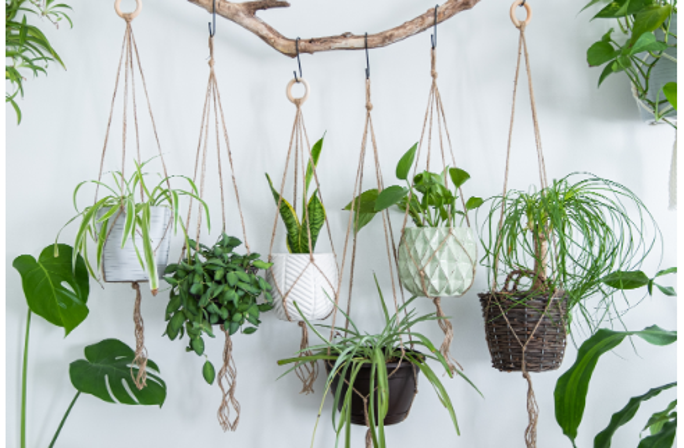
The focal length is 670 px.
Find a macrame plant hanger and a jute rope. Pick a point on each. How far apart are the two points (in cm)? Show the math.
Macrame plant hanger: pixel (427, 145), depth ≈ 135.2 cm
Jute rope: pixel (200, 173), depth ≈ 139.2 cm
Gap in the image plane ≈ 46.5 cm
Depth gap = 139.2 − 135.2 = 4.0 cm
Total distance = √(gap in the image plane² + depth gap²) = √(46.5² + 4.0²) = 46.7 cm
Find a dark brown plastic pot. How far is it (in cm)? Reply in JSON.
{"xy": [396, 390], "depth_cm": 118.9}
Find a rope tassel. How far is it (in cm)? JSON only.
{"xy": [139, 342], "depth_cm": 123.8}
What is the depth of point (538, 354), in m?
1.193
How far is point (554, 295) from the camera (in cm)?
119.0
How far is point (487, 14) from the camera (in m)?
1.372
